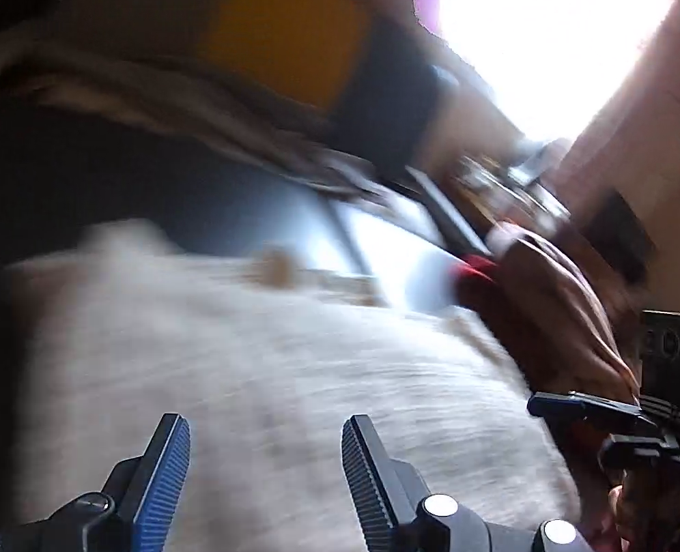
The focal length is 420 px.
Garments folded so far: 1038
Range to the spot at pixel (156,503) in centimeters? Number only.
7.9

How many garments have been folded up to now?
1038 garments

From this vantage point, how far off is the cream knitted sweater located at (275,415) in centimeters? Number only.
21.2

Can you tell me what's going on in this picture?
A blurry, tilted view shows dark gripper fingers in front of a large pale cloth on a dark surface, with another gripper at the right and bright light coming from the upper right.

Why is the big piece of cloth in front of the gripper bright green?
It isn't green; the cloth is a white or cream colour.

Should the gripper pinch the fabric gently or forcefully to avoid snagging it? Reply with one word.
Gently

Is it the spot at pixel (188,313) or the spot at pixel (370,38) that's closer to the camera?
spot at pixel (188,313)

